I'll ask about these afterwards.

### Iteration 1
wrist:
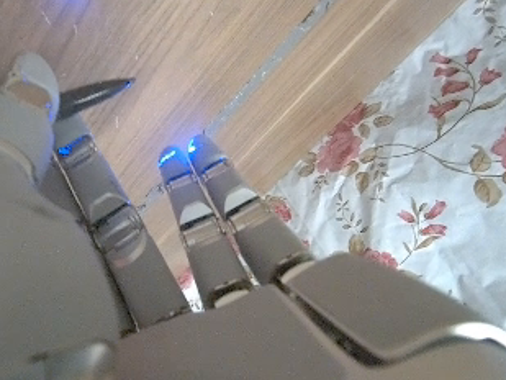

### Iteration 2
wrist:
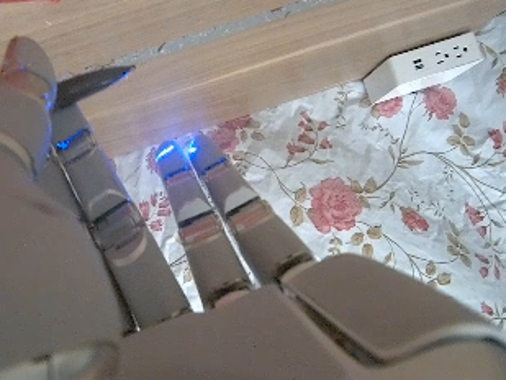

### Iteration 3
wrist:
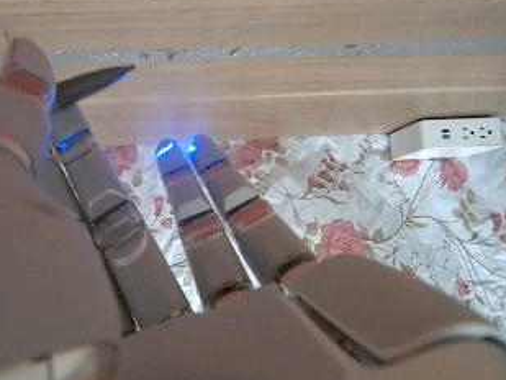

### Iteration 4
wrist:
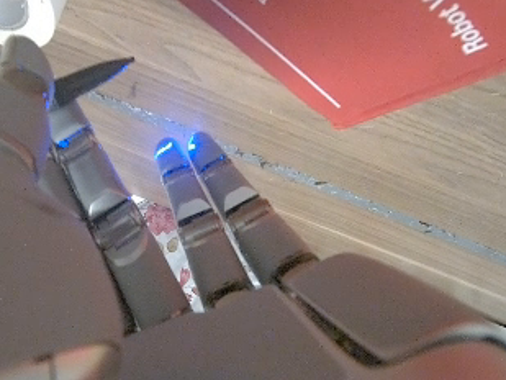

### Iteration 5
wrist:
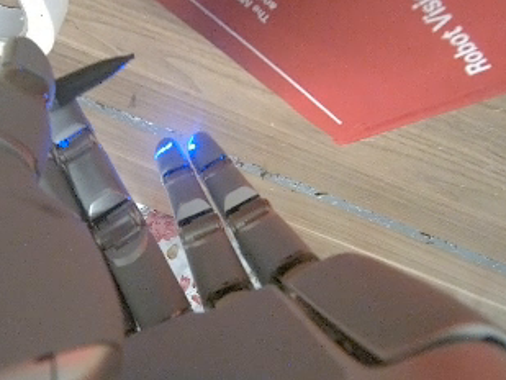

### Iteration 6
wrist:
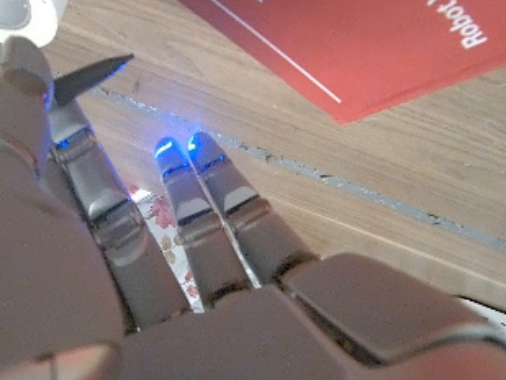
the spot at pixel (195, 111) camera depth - 0.33 metres
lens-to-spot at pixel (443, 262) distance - 0.53 metres
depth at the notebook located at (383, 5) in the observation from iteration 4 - 0.16 metres
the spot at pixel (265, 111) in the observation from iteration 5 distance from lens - 0.28 metres
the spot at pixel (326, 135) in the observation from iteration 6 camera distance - 0.32 metres
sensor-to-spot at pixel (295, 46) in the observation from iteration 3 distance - 0.37 metres
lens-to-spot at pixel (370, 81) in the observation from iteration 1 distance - 0.52 metres
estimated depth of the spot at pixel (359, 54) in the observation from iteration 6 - 0.18 metres
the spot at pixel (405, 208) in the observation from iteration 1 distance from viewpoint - 0.50 metres
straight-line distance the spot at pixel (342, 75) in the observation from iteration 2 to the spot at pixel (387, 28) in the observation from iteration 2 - 0.11 metres
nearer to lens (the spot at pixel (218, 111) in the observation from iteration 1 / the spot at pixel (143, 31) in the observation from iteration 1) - The spot at pixel (143, 31) in the observation from iteration 1
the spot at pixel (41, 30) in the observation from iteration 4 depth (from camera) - 0.22 metres
